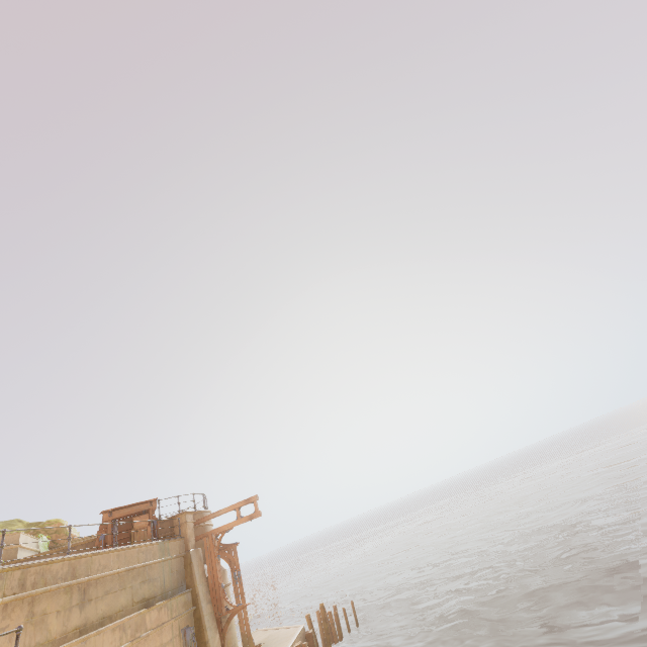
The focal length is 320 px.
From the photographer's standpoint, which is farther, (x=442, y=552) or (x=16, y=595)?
(x=442, y=552)

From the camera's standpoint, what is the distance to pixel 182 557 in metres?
15.2

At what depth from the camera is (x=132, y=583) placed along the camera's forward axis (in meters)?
12.0

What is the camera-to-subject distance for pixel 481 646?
14.3 m

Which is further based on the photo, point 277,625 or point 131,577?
point 277,625

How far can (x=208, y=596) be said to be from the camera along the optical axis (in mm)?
15070

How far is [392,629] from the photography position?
20.2 metres

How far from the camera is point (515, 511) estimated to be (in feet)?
138

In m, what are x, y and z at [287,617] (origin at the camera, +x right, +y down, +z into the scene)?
(-3.90, 31.92, 35.16)

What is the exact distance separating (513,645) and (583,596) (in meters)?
4.44

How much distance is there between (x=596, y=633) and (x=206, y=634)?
15.3 m

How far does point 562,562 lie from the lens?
1967cm

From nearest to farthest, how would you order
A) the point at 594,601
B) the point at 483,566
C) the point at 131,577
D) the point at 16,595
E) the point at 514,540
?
the point at 16,595 → the point at 131,577 → the point at 594,601 → the point at 483,566 → the point at 514,540

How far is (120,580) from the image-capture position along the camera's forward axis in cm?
1150

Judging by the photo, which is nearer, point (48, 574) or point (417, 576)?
point (48, 574)

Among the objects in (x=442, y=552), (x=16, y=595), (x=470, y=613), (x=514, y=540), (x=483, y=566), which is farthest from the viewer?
(x=442, y=552)

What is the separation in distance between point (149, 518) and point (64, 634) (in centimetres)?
687

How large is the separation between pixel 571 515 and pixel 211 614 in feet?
103

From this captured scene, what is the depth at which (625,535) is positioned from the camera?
1991 centimetres

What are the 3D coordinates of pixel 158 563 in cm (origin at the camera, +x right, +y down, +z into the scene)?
(-693, 1006, 1355)

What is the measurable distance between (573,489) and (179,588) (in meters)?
46.5

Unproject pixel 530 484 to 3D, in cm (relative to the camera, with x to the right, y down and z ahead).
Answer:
(3978, 3103, 6225)

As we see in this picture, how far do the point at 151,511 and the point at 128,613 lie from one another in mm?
4980
